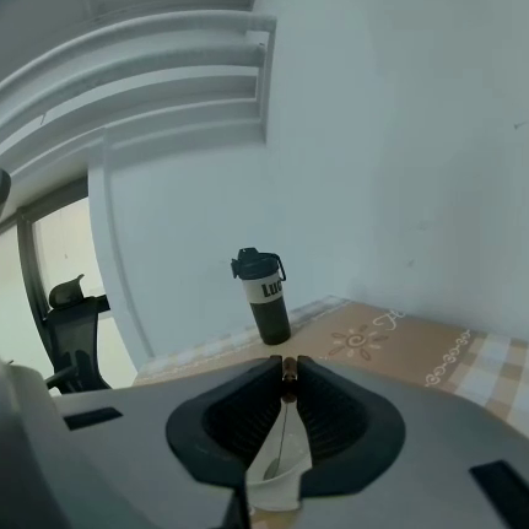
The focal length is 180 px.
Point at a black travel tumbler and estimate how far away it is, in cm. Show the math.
Pixel: (263, 295)
Edge pixels: (247, 247), (288, 338)
Apparent size = √((288 - 247)² + (338 - 247)²) = 100 px
Real size ≈ 21.9 cm
Depth = focal length · real size / apparent size = 180 · 21.9 / 100 = 39.4 cm
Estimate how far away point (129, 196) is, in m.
0.801
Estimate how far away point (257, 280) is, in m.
0.358
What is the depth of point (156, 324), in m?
0.867
